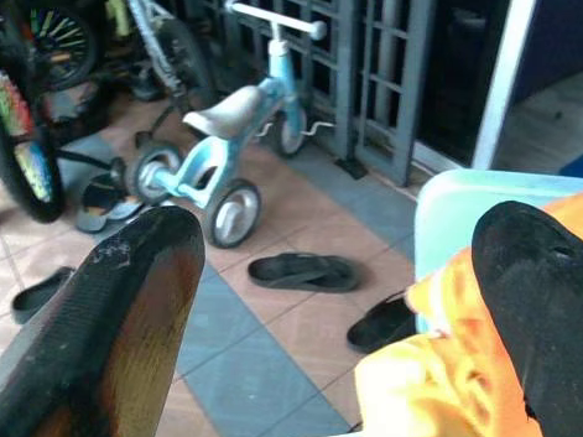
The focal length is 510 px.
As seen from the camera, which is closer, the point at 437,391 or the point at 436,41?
the point at 437,391

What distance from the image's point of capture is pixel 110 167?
1.28 metres

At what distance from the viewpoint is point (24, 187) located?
1.09 meters

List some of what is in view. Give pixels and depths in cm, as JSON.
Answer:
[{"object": "balance bike", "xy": [235, 136], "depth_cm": 117.5}]

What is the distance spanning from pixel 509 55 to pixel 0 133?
107.8cm

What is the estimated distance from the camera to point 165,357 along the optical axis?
0.269ft

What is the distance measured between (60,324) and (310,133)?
4.241ft

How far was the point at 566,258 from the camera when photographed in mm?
74

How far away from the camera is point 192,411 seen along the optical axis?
89.9cm

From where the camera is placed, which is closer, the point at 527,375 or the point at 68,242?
the point at 527,375

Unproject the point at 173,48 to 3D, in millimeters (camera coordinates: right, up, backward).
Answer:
(-332, 480, -1412)

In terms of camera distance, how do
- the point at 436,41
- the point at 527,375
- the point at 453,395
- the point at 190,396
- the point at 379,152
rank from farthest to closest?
the point at 379,152 → the point at 436,41 → the point at 190,396 → the point at 453,395 → the point at 527,375

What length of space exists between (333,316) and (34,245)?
0.74 metres

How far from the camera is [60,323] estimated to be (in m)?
0.06

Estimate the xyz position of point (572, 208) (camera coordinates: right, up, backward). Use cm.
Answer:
(12.0, 0.4, -20.9)

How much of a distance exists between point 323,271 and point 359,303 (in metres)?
0.10

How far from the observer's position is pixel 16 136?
1190mm

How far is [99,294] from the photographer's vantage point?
0.218 ft
